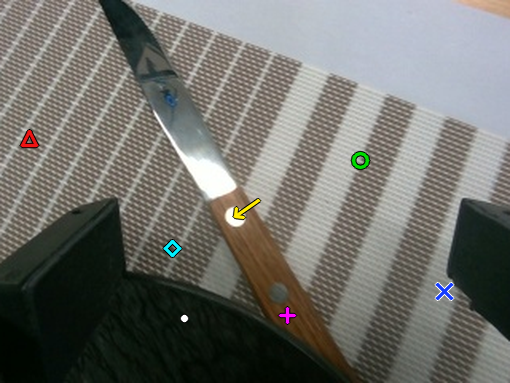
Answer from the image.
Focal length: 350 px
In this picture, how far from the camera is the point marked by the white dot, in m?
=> 0.097 meters
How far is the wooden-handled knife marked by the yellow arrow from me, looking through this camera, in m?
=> 0.113 meters
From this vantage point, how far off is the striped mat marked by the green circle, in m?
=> 0.124 meters
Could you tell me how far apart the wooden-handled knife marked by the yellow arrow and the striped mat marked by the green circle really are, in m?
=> 0.050 meters
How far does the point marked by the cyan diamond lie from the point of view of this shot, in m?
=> 0.122 meters
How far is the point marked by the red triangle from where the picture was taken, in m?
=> 0.134 meters
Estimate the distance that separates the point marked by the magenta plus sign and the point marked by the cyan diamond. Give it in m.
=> 0.046 meters
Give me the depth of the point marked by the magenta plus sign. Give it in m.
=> 0.107 meters
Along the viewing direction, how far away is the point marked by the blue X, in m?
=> 0.114 meters
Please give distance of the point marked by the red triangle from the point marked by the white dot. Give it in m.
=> 0.096 meters
